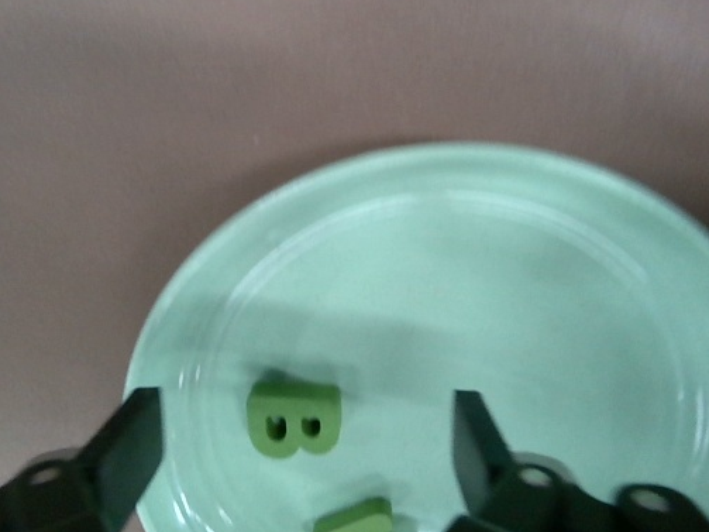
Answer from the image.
Where do I need to move, side to side and up and down, to be pointing at the green plate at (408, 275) (cm)? Count left and up as positive. Answer: [-3, 4]
How far must I push the gripper forward so the fingertips line up with the green plate (cm)? Answer: 1
In this image, is the small green letter at (295, 416) less than 3 cm from the tips of the fingers? Write 1 for yes and 0 for no. Answer: 1
